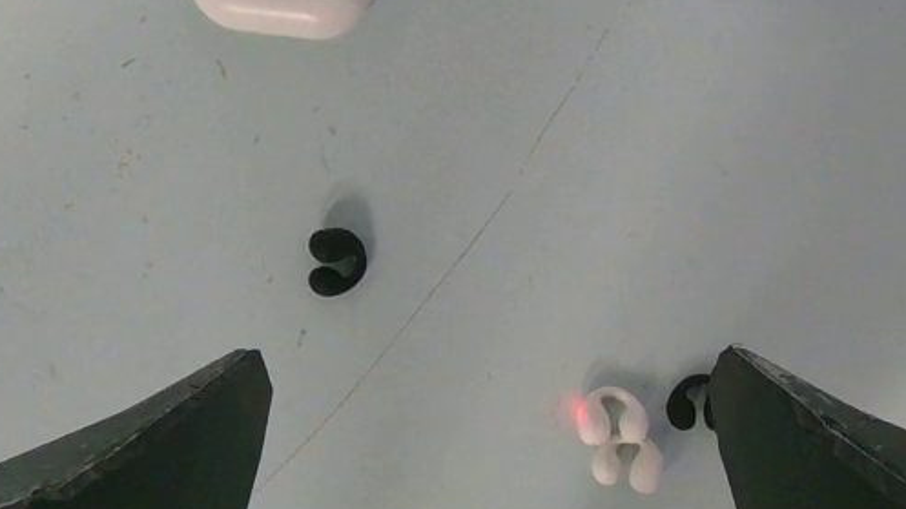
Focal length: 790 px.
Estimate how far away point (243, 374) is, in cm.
13.4
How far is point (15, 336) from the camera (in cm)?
32.4
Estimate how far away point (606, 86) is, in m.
0.30
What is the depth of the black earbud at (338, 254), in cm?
31.1
